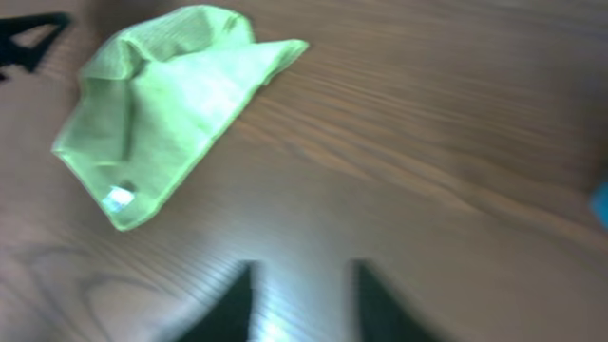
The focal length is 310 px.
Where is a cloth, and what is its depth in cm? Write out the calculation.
Pixel: (176, 72)
Opposite edges: (108, 41), (215, 139)
Size in pixels = √((215 − 108)² + (139 − 41)²) = 145 px
True size ≈ 16.6 cm
Distance = focal length × true size / size in pixels = 310 × 16.6 / 145 = 35.5 cm
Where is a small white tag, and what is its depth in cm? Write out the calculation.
Pixel: (121, 196)
Opposite edges: (110, 210), (125, 189)
Size in pixels = √((125 − 110)² + (210 − 189)²) = 26 px
True size ≈ 2.9 cm
Distance = focal length × true size / size in pixels = 310 × 2.9 / 26 = 34.6 cm
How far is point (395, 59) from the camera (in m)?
0.320
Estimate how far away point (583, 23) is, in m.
0.287
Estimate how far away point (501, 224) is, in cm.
26.8
